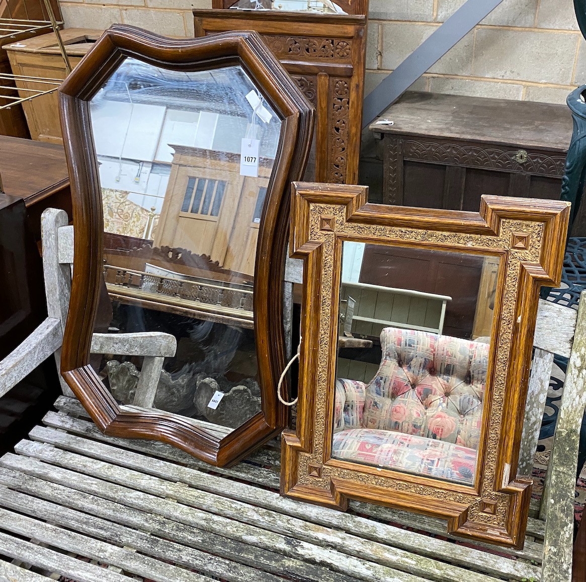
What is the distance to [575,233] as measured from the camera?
2.32m

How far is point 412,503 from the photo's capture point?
3.46 ft

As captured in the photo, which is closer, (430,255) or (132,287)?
(430,255)

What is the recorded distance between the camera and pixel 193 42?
1098 millimetres

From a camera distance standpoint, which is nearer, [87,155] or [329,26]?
[87,155]

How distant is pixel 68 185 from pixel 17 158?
327 mm

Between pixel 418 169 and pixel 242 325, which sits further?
pixel 418 169

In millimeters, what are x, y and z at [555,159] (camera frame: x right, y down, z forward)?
(981, -493, 2217)

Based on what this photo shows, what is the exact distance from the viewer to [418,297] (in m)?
1.00

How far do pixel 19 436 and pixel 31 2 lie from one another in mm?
2714

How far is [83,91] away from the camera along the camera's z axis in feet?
3.98

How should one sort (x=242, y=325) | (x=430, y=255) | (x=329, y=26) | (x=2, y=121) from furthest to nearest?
(x=2, y=121), (x=329, y=26), (x=242, y=325), (x=430, y=255)

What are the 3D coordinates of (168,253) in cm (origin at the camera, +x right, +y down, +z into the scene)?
(-27, -8, 129)

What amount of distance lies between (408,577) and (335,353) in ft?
1.32

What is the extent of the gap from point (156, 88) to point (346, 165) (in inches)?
61.6

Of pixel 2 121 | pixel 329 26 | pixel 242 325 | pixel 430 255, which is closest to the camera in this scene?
pixel 430 255

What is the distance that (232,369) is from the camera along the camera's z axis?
126 cm

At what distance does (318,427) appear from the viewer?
3.60ft

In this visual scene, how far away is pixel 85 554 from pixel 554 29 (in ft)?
8.83

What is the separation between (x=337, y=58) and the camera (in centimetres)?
249

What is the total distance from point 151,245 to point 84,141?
0.84 ft

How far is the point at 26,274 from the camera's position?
4.74 ft

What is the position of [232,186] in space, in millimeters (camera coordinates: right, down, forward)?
(-121, -209, 1188)
